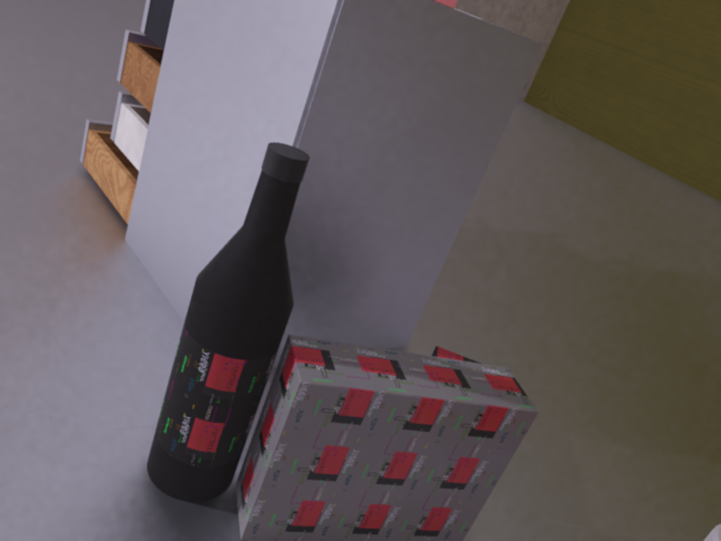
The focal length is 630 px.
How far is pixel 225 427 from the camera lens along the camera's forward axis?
1.618 ft

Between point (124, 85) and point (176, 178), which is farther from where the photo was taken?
point (124, 85)

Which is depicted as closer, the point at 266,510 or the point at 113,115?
the point at 266,510

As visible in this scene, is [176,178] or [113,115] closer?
[176,178]

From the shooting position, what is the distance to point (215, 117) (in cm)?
67.3

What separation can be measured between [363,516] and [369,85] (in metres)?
0.38

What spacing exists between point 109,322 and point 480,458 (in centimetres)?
42.6

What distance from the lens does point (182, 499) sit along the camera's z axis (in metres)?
0.52

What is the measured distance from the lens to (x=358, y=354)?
496mm

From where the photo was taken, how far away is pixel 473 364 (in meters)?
0.55

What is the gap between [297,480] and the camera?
1.597 ft

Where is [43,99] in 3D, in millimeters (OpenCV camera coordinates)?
(-621, -335, 1231)

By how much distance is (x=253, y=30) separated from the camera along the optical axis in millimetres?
614

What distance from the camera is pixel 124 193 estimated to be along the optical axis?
0.89m

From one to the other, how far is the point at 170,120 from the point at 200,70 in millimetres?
86

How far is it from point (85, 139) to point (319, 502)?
74.8 centimetres

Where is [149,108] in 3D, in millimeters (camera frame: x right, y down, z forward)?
(-277, -212, 824)
